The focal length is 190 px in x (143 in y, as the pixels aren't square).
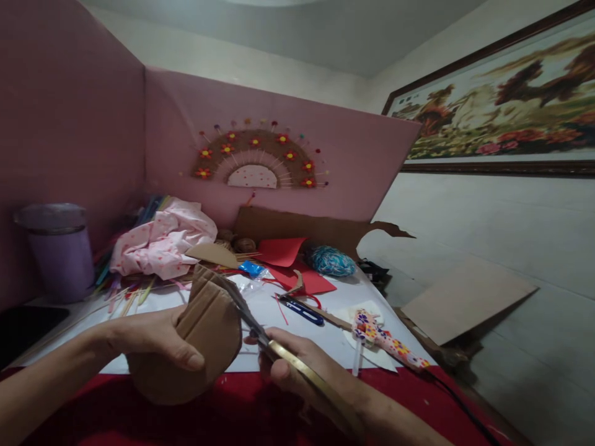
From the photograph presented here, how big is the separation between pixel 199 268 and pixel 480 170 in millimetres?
1655

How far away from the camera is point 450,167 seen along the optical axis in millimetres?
1450

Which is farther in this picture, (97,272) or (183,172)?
(183,172)

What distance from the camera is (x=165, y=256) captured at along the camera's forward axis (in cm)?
36.2

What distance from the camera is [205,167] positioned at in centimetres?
52.3

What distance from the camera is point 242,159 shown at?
54.5 cm

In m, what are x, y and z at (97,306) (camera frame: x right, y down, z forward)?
(-0.354, 0.198, 0.282)

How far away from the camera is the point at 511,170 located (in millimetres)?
1243

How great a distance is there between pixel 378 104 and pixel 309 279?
2.710 metres

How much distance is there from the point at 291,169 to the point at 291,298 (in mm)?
468

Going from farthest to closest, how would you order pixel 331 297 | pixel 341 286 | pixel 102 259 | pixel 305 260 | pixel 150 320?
pixel 305 260 > pixel 341 286 > pixel 331 297 > pixel 102 259 > pixel 150 320

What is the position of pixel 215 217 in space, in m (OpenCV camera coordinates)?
(-0.285, -0.028, 0.631)

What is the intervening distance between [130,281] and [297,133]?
640mm

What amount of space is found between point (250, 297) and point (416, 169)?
1.712 metres

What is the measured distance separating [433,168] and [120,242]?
181.5 centimetres

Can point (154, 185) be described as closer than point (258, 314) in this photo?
No

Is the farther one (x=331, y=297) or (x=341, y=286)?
(x=341, y=286)

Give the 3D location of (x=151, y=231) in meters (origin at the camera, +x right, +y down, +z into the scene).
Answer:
(-0.348, 0.028, 0.406)

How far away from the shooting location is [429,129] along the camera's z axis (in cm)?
166.4

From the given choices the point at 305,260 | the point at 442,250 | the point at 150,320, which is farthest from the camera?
the point at 442,250

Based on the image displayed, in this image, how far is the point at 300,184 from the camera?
624 millimetres

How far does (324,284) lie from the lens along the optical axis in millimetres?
552

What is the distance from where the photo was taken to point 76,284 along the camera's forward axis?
26.4 cm
